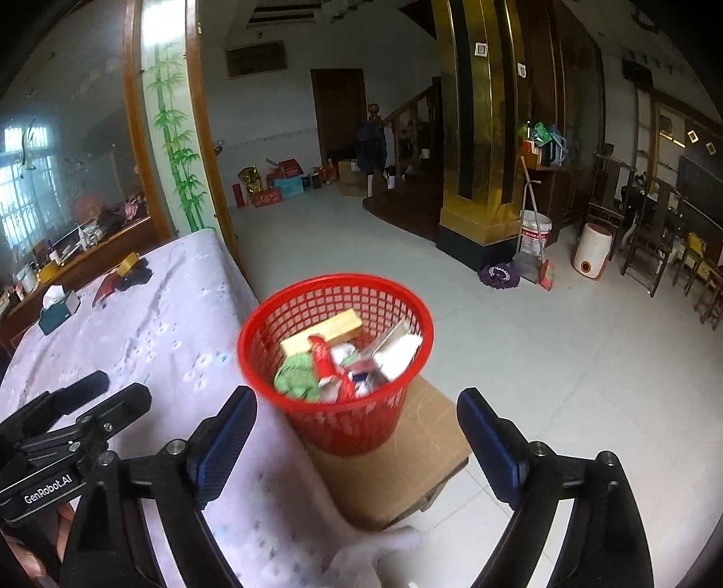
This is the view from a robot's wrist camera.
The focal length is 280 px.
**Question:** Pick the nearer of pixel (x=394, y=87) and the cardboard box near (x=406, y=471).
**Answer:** The cardboard box near (x=406, y=471).

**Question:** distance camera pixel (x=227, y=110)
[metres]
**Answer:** About 3.03 m.

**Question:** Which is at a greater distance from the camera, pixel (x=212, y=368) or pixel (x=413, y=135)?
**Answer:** Pixel (x=413, y=135) is further away.

